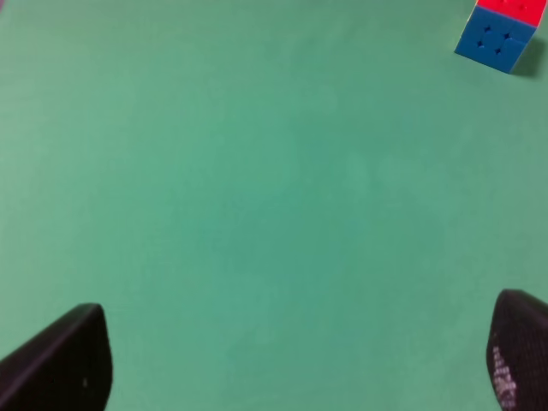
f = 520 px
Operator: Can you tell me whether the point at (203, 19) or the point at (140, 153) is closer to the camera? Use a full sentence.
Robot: Between the point at (203, 19) and the point at (140, 153), the one more in the foreground is the point at (140, 153).
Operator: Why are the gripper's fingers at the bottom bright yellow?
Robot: They aren't yellow; they are dark, close to black.
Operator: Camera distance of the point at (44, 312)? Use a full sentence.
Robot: Seen from the camera, the point at (44, 312) lies at a depth of 13.8 inches.
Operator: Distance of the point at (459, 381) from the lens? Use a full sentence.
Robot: The point at (459, 381) sits 13.6 inches from the camera.
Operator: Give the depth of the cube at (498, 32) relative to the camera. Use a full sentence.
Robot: The cube at (498, 32) lies at roughly 18.3 inches from the camera.
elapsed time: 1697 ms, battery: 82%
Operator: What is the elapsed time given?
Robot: 1697 ms
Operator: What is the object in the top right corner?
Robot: A red and blue cube
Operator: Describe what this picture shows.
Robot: A plain green surface seen from above, with a red and blue cube near the top right and dark gripper fingers at the bottom corners.
